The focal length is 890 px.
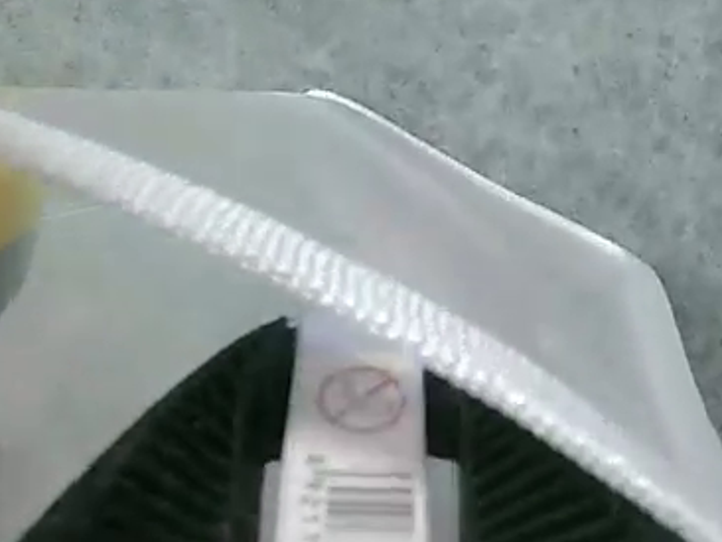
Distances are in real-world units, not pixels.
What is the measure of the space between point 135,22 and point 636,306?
181mm

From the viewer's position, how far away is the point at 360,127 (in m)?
0.272

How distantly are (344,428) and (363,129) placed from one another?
0.165 meters

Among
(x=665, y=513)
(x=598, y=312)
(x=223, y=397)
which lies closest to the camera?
(x=665, y=513)

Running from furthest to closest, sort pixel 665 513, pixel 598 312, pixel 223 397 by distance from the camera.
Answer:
pixel 598 312 → pixel 223 397 → pixel 665 513

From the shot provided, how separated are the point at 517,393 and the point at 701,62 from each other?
0.196m

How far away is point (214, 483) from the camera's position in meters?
0.103

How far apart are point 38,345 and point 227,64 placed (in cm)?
10.3

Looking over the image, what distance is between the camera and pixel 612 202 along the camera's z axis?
10.39 inches

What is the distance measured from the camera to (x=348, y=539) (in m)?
0.108

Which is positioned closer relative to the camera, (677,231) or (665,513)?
(665,513)

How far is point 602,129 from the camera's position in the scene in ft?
0.879

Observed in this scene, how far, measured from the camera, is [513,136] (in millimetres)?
271

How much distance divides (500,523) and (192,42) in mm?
230

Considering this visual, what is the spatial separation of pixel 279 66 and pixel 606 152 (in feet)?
0.348

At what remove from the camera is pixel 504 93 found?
10.77 inches

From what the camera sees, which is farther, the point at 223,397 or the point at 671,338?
the point at 671,338

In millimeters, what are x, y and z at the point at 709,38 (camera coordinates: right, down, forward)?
(107, -71, 268)

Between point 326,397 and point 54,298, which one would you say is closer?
point 326,397

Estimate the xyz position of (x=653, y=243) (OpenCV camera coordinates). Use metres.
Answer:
(0.087, -0.008, 0.260)

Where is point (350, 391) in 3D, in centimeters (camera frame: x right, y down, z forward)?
(-0.1, 1.6, 12.3)

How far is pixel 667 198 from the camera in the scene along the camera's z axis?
0.262 metres

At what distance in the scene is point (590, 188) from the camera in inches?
10.45
